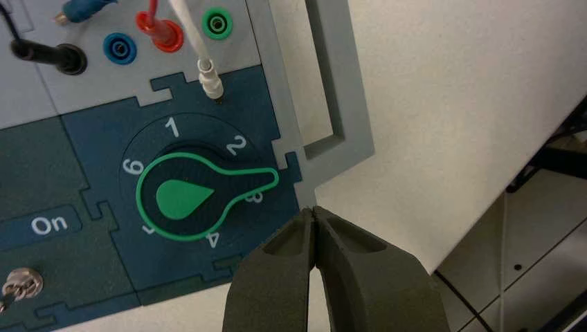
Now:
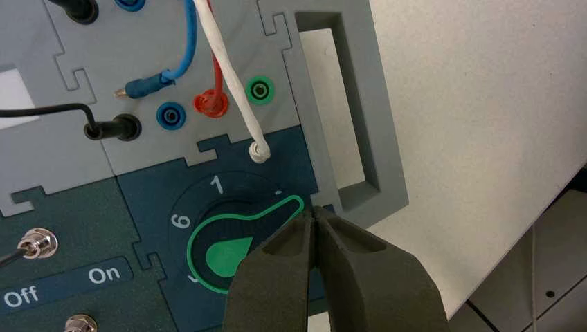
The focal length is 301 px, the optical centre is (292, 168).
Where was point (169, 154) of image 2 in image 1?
[118, 92]
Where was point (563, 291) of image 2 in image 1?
[529, 264]
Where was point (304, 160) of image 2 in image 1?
[266, 103]
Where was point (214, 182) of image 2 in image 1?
[169, 125]
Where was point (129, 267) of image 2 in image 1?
[77, 216]
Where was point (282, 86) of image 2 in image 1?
[242, 21]
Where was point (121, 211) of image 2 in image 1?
[67, 154]
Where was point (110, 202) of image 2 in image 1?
[54, 144]
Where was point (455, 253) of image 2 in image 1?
[427, 220]
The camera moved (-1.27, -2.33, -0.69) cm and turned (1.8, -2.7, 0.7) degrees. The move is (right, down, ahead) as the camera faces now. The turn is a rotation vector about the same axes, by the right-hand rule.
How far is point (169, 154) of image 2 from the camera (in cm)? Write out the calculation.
Match in image 1: (118, 92)
Lens distortion: small
With the camera's turn undone = (118, 92) rotated by (-1.8, 2.7, -0.7) degrees = (137, 106)
Shift in y = 106 − 154 = -48 px
Pixels from centre = 106 − 168 = -62 px
Depth = (focal length × move down − pixels from centre × move ahead) / shift = (301 × (-2.33) − (-62) × (-0.69)) / (-48) = (-701.33 − 42.78) / (-48) = -744.11 / (-48) = 15.5 cm
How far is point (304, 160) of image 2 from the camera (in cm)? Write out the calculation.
Match in image 1: (266, 103)
Lens distortion: small
With the camera's turn undone = (266, 103) rotated by (-1.8, 2.7, -0.7) degrees = (280, 113)
Shift in y = 113 − 160 = -47 px
Pixels from centre = 113 − 168 = -55 px
Depth = (focal length × move down − pixels from centre × move ahead) / shift = (301 × (-2.33) − (-55) × (-0.69)) / (-47) = (-701.33 − 37.95) / (-47) = -739.28 / (-47) = 15.7 cm
